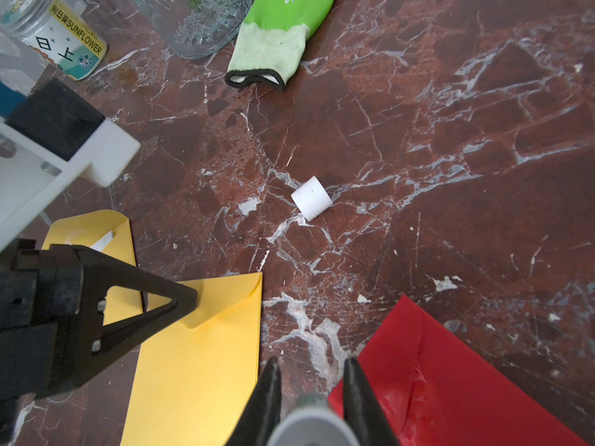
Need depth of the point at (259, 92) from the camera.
The estimated depth of the point at (259, 92) from the camera is 26.5 cm.
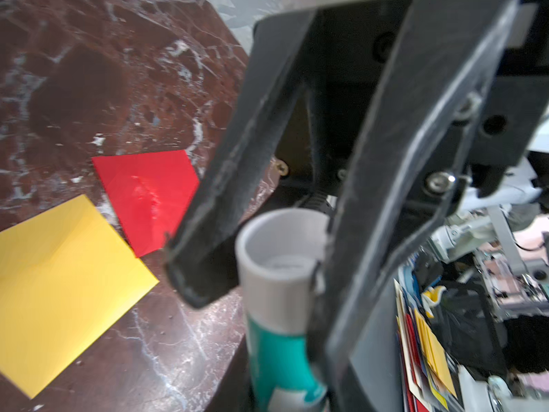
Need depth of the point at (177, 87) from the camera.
The estimated depth of the point at (177, 87) from the camera is 37.4 cm.
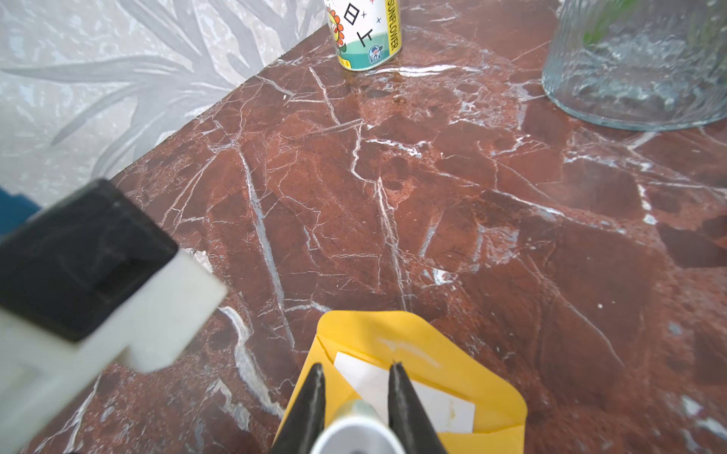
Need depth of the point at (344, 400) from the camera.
The estimated depth of the point at (344, 400) from the camera is 7.5 cm.
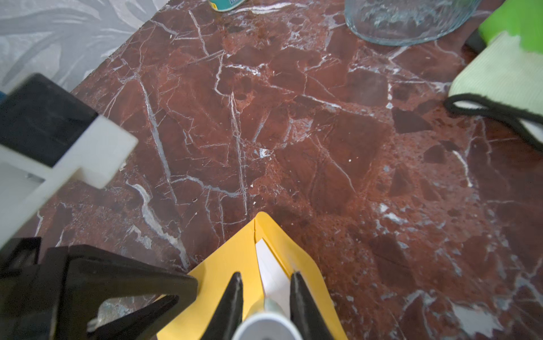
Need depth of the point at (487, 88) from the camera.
The estimated depth of the point at (487, 88) from the camera is 14.0 cm.
